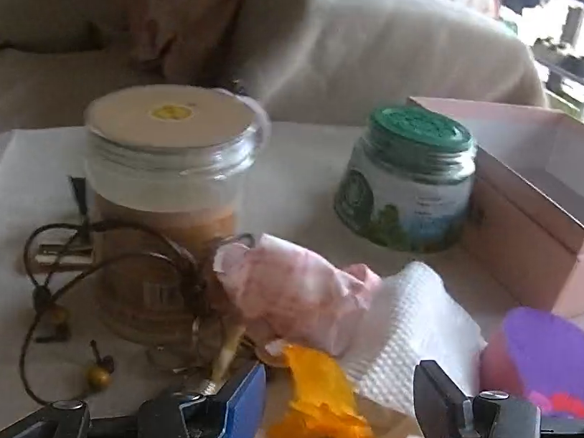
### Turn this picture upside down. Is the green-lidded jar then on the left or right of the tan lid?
Left

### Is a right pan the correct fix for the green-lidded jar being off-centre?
Yes

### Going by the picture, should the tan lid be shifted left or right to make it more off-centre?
Left

